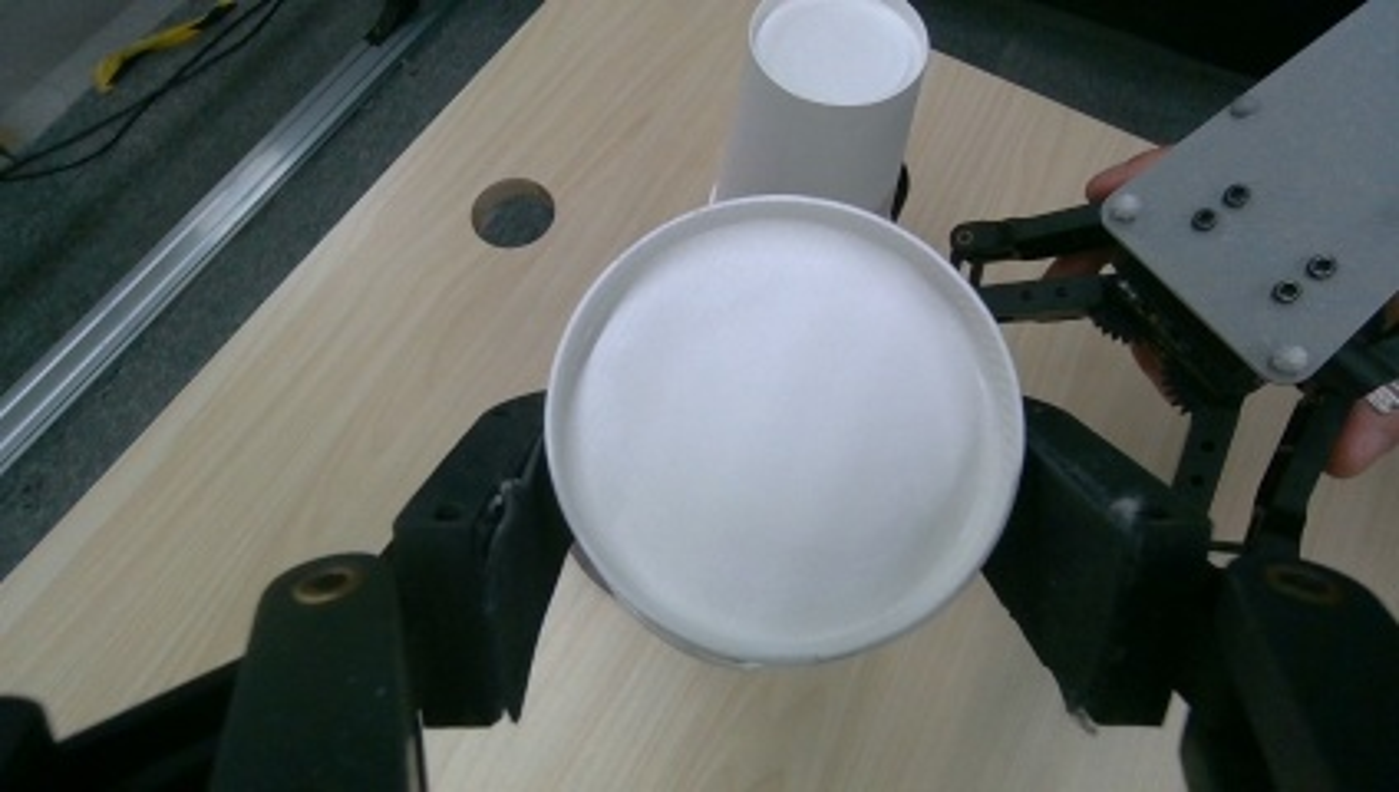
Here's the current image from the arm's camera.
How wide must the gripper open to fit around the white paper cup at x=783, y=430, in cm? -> About 5.4 cm, judging by the image.
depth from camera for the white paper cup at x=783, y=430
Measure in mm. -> Close to 84 mm.
